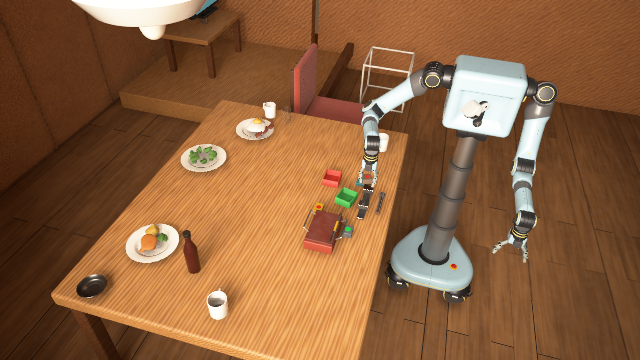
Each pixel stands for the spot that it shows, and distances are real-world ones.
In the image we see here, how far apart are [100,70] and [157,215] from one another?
2644 mm

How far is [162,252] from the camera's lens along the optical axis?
6.743 feet

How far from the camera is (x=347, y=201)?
7.802 feet

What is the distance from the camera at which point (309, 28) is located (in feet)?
16.311

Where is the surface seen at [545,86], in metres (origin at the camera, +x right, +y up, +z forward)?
(0.970, 0.402, 1.919)

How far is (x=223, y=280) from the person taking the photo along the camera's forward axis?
196.7 centimetres

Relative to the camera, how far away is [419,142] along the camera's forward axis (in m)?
4.171

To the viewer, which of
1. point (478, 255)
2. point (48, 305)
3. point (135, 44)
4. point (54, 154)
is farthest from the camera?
point (135, 44)

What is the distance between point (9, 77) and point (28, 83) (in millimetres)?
169

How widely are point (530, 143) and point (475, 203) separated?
164.0cm

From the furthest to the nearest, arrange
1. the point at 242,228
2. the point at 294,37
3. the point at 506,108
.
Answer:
the point at 294,37, the point at 242,228, the point at 506,108

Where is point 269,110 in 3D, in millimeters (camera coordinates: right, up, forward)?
(-330, 455, 2918)

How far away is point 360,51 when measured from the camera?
508.5 cm

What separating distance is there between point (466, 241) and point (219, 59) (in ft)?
10.691

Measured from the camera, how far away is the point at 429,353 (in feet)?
8.457

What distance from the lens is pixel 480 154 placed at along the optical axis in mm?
4065

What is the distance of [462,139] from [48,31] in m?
3.332

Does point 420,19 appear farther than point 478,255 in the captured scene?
Yes

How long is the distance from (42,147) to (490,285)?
3683 millimetres

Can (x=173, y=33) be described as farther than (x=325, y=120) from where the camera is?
Yes

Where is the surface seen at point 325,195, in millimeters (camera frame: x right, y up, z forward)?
(30, -84, 2413)

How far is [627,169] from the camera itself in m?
3.980

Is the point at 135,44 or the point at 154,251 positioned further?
the point at 135,44
